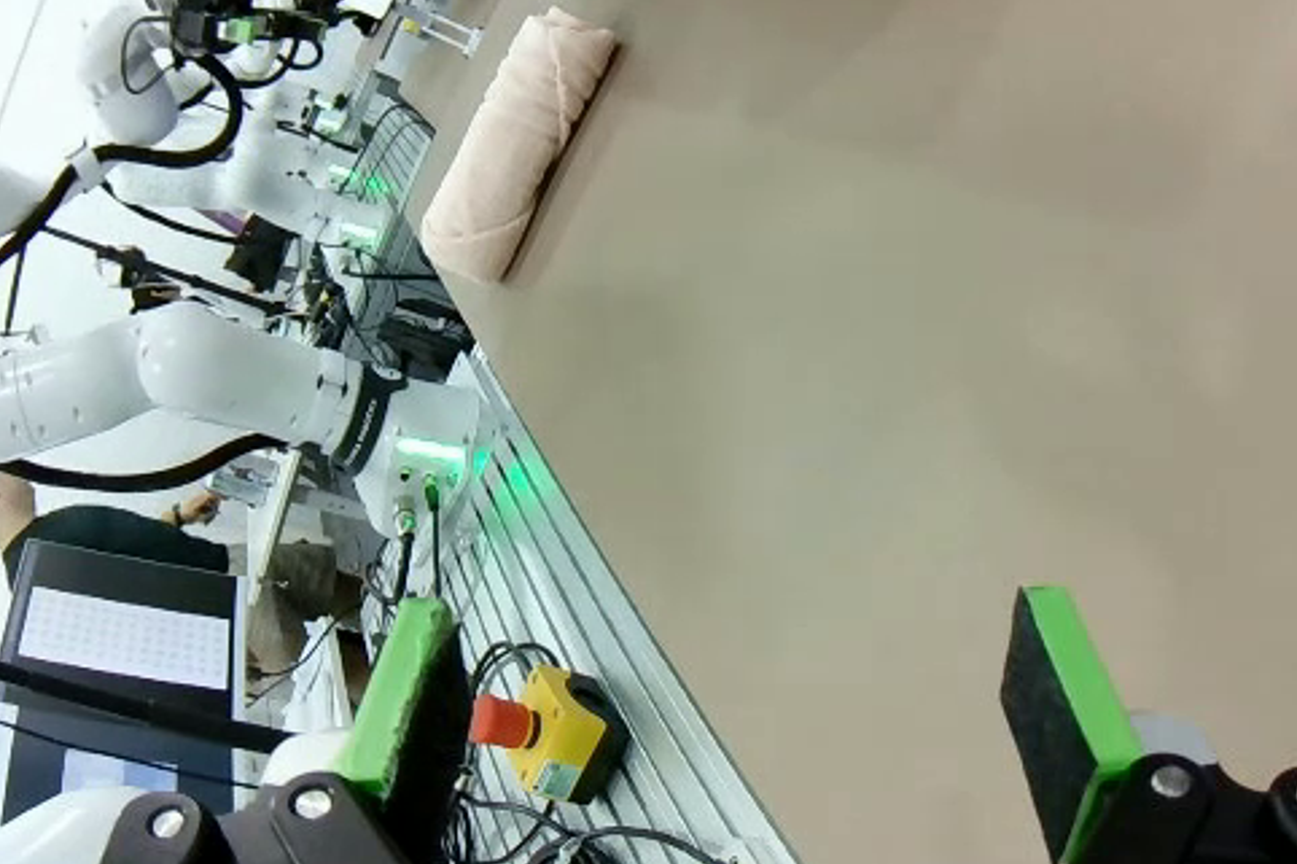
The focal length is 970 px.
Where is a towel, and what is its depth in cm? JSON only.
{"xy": [477, 219], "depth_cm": 71.0}
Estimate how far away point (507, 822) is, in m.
0.77
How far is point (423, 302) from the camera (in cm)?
200.1
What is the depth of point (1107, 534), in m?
0.26
